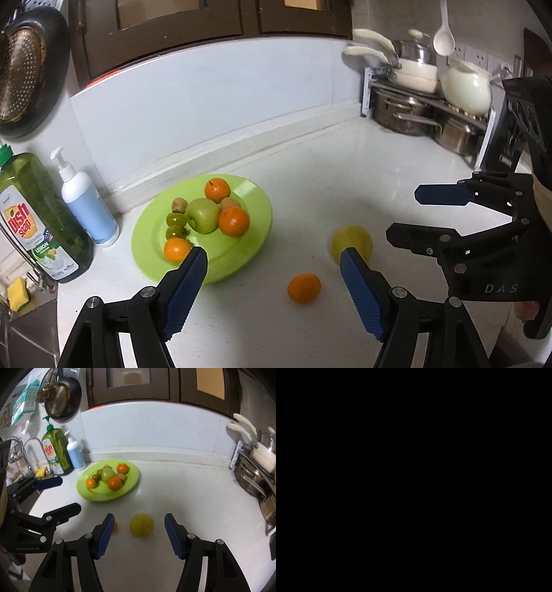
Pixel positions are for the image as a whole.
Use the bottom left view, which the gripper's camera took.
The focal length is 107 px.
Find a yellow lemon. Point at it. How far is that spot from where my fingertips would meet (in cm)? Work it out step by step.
Where the fingertips would meet: at (140, 515), depth: about 12.9 cm
Yellow lemon: at (142, 526), depth: about 19.3 cm
Forward = object depth - fingertip depth = 19.3 - 12.9 = 6.4 cm
Right of the fingertips: about 0.4 cm
Down from the fingertips: about 4.0 cm
Straight-line distance = sqrt(forward^2 + right^2 + down^2) = sqrt(6.4^2 + 0.4^2 + 4.0^2) = 7.6 cm
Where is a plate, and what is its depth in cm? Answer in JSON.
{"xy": [126, 485], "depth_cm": 32.1}
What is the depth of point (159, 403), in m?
0.29
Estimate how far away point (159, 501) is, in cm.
28.9
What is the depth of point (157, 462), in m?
0.44
